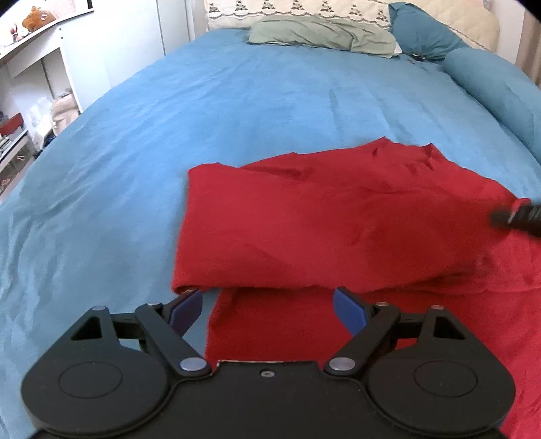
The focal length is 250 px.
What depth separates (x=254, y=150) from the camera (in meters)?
0.309

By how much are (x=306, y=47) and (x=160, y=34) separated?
0.725 m

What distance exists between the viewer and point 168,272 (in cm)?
20.4

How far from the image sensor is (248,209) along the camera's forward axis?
22.4 centimetres

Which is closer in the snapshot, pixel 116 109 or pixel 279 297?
pixel 279 297

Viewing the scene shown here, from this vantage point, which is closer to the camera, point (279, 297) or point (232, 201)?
point (279, 297)

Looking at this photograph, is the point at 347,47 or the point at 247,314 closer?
the point at 247,314

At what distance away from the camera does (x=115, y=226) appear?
23.5 cm

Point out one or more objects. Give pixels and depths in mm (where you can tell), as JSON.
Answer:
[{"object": "red garment", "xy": [331, 222], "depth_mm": 218}, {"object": "rolled blue duvet", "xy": [500, 84]}, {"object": "blue bedspread", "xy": [236, 101], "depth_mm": 408}]

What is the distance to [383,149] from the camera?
0.309 metres

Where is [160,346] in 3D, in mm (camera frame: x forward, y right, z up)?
(66, -33, -35)

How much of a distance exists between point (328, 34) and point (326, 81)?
20.57 inches

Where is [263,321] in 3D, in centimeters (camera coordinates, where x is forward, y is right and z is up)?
(17.4, -0.4, -6.4)

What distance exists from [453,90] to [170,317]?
0.977 meters

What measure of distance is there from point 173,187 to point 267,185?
4.27 inches

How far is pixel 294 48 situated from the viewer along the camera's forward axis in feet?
2.426

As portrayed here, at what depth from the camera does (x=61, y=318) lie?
166mm

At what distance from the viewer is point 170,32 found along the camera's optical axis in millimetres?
931
